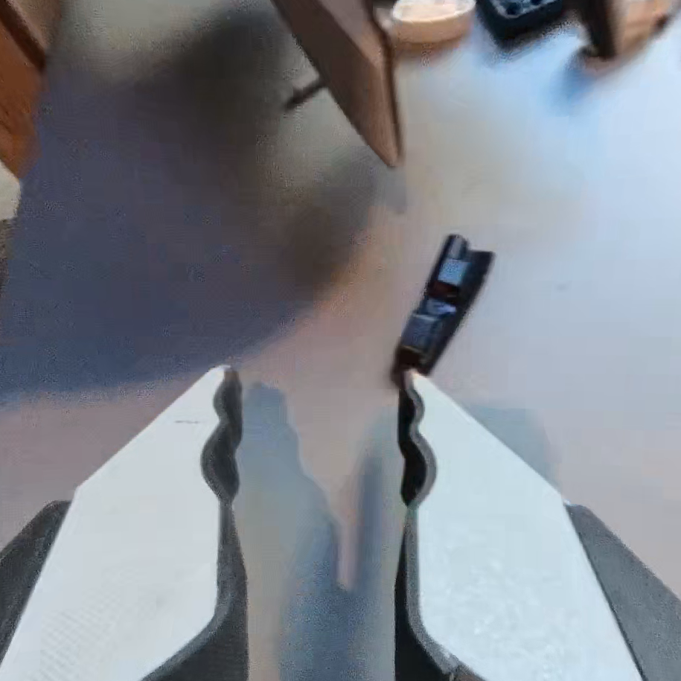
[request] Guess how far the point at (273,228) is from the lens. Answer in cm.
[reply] 20.1 centimetres
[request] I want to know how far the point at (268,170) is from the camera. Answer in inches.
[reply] 8.3 inches
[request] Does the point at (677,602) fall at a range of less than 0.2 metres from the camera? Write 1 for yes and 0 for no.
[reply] 1
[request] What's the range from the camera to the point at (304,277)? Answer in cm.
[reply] 19.0 centimetres
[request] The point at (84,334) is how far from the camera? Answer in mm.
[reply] 195 millimetres
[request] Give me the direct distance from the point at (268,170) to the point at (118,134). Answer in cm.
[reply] 6.4 centimetres
